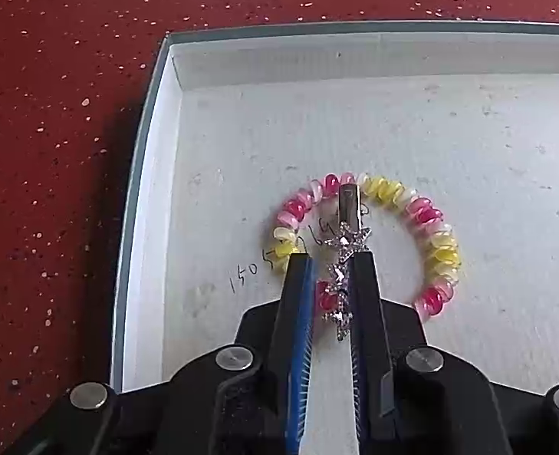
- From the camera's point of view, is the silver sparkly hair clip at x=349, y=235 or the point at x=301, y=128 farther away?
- the point at x=301, y=128
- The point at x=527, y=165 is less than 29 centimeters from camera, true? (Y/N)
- Y
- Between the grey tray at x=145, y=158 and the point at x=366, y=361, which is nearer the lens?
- the point at x=366, y=361
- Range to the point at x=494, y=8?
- about 27.1 centimeters
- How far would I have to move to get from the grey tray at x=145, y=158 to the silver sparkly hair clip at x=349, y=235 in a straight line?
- about 8.2 centimeters
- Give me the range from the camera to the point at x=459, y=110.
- about 21.7 centimeters
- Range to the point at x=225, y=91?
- about 23.0 centimeters
